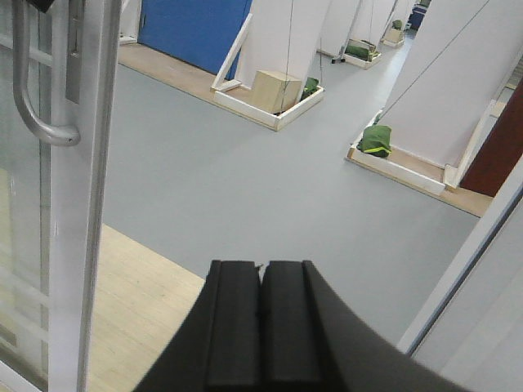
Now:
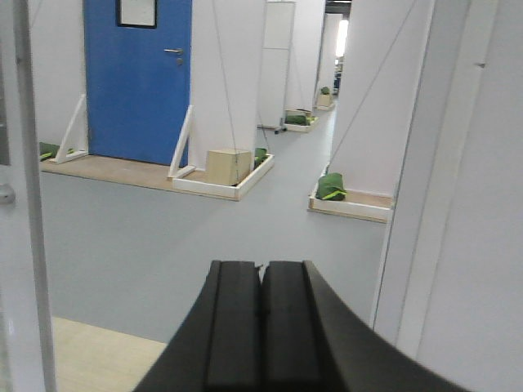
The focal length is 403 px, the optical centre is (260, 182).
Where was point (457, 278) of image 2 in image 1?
[519, 368]
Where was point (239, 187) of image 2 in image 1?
[280, 117]
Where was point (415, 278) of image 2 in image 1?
[470, 352]
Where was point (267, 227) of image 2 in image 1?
[299, 168]
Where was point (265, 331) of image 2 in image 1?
on the gripper
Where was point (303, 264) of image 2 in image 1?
on the gripper
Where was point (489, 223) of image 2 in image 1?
out of view
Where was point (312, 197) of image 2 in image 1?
[353, 146]
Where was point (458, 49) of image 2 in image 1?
out of view
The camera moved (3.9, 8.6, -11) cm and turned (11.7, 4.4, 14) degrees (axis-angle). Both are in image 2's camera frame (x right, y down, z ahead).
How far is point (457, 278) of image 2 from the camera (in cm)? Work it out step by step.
Match in image 1: (519, 368)
Lens distortion: small
Without the rotation = (519, 368) rotated by (-11.7, -4.4, -14) degrees = (550, 393)
Disparity in y = 393 - 278 = 115 px
Pixels from centre = 393 - 182 = 211 px
Depth = (focal length * move down - pixels from centre * move ahead) / disparity = (403 * 8.6 - 211 * (-11)) / 115 = (3465.8 - (-2321)) / 115 = 5786.8 / 115 = 50.3 cm
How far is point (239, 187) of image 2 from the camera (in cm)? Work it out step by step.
Match in image 1: (280, 117)
Lens distortion: small
Without the rotation = (280, 117) rotated by (-11.7, -4.4, -14) degrees = (243, 200)
Disparity in y = 200 - 187 = 13 px
Pixels from centre = 200 - 182 = 18 px
Depth = (focal length * move down - pixels from centre * move ahead) / disparity = (403 * 8.6 - 18 * (-11)) / 13 = (3465.8 - (-198)) / 13 = 3663.8 / 13 = 281.8 cm
